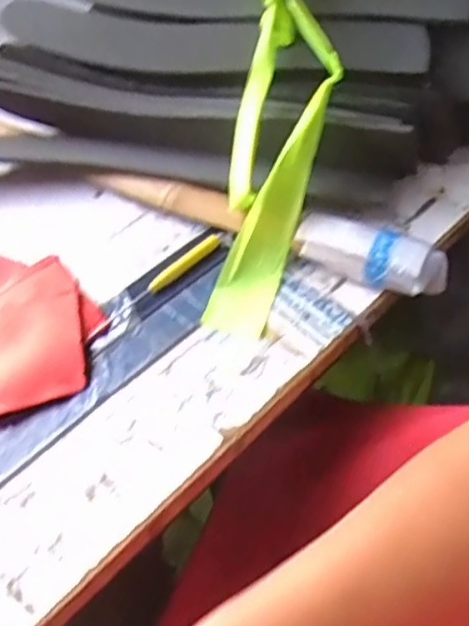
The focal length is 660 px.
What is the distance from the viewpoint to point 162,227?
23.90 inches

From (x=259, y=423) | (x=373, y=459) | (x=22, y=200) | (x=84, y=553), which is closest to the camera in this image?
(x=84, y=553)

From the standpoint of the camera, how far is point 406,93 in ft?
1.82

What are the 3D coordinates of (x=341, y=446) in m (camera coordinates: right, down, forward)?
(0.090, 0.112, 0.559)

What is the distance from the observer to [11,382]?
475 millimetres

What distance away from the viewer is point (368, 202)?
1.855 ft

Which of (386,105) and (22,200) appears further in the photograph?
(22,200)

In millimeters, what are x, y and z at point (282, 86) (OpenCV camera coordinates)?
(43, -202, 574)

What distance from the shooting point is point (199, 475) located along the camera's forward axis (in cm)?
45.0

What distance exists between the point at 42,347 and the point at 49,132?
0.28 metres

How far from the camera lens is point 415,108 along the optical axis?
0.56 m

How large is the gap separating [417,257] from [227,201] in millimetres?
168

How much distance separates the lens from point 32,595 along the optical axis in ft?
1.32

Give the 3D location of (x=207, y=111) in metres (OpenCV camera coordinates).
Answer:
(-0.024, -0.183, 0.588)

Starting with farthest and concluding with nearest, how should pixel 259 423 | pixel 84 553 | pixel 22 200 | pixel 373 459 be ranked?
pixel 22 200, pixel 373 459, pixel 259 423, pixel 84 553

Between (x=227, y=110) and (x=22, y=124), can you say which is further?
(x=22, y=124)

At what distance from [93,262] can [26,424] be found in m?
0.22

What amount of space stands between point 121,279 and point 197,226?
0.352 feet

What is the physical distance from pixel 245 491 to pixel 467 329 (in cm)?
48.8

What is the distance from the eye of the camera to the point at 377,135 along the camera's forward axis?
0.55 metres

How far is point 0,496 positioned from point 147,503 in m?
0.10

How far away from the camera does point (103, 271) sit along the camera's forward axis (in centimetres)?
64.8

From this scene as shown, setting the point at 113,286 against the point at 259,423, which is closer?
the point at 259,423
